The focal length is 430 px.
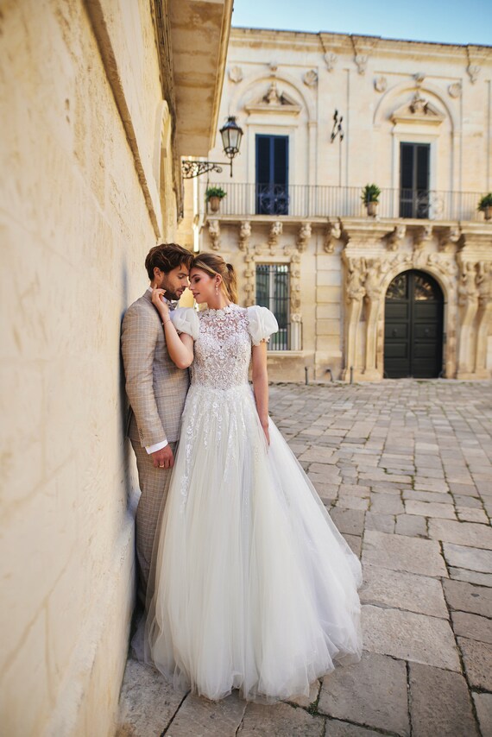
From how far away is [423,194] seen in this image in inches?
554

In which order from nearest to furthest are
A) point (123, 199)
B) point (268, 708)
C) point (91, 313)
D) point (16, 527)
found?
1. point (16, 527)
2. point (91, 313)
3. point (268, 708)
4. point (123, 199)

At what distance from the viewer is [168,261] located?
2.18 meters

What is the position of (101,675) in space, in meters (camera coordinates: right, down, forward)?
(-0.45, 0.95, 1.34)

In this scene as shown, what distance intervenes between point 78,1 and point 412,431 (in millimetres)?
6577

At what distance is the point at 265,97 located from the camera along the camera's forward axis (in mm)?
13297

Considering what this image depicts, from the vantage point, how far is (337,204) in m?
13.4

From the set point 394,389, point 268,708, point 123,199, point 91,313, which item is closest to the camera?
point 91,313

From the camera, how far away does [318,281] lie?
44.2 ft

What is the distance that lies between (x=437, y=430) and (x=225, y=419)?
577cm

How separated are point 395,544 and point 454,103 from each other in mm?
15741

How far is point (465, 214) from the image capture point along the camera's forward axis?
14.0m

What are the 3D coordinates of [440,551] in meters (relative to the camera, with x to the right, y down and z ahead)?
(1.31, 1.24, 2.93)

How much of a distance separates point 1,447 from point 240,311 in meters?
1.54

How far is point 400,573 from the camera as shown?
266 centimetres

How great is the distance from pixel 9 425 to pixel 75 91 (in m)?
0.91

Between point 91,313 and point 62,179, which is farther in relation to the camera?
point 91,313

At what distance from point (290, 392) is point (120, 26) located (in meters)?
9.78

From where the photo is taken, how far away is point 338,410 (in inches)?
337

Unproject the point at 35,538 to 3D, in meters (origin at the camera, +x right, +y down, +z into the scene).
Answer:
(-0.45, 0.36, 0.92)

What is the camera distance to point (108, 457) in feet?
5.45

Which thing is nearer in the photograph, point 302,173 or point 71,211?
point 71,211

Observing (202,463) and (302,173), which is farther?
(302,173)
